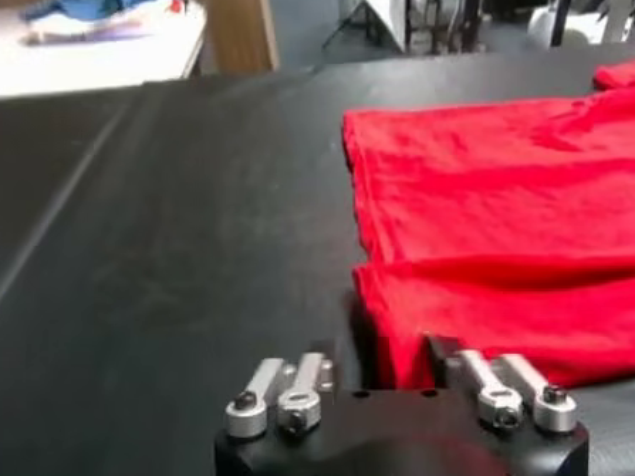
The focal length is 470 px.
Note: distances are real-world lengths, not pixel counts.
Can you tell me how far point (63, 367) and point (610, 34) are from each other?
198.1 cm

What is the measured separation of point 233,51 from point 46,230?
0.903m

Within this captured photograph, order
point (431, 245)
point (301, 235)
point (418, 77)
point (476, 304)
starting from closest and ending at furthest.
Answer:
point (476, 304), point (431, 245), point (301, 235), point (418, 77)

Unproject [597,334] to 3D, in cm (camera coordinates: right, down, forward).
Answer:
(15.6, 5.4, 24.3)

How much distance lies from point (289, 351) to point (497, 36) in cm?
352.6

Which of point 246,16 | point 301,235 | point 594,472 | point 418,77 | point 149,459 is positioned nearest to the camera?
point 594,472

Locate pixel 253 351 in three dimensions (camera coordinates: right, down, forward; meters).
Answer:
(-0.035, 0.064, 0.270)

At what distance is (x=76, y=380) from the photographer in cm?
26.9

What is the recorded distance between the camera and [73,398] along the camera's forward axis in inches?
10.22

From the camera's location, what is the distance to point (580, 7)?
264.4cm

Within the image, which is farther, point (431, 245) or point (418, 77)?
point (418, 77)

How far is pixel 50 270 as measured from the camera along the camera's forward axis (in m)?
0.347

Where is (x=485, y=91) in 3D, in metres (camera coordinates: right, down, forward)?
(0.199, -0.173, 0.533)

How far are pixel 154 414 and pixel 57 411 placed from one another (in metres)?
0.051

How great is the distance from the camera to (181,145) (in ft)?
1.599

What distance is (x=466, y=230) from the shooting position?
0.315 meters

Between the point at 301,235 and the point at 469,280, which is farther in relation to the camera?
the point at 301,235

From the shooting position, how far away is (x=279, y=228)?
0.360 meters

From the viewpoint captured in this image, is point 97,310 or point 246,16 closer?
point 97,310

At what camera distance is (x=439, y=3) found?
2.151 meters

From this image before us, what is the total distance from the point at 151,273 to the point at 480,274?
0.220 m

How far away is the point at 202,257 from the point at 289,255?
62mm

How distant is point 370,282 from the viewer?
0.903 feet
